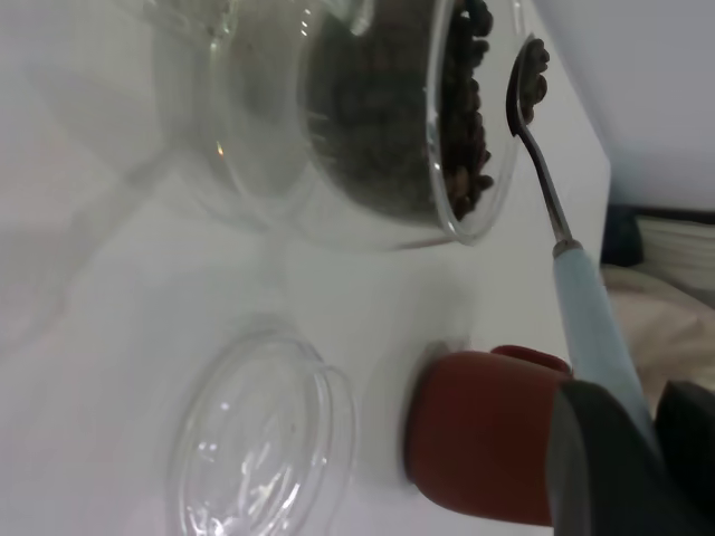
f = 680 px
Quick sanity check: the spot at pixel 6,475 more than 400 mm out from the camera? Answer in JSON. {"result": false}
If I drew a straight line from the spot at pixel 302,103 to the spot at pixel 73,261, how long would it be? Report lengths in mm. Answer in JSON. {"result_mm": 86}
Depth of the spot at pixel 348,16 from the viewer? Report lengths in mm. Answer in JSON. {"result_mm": 199}
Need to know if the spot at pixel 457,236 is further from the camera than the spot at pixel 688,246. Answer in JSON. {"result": false}
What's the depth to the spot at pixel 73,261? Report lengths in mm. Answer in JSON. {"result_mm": 177}
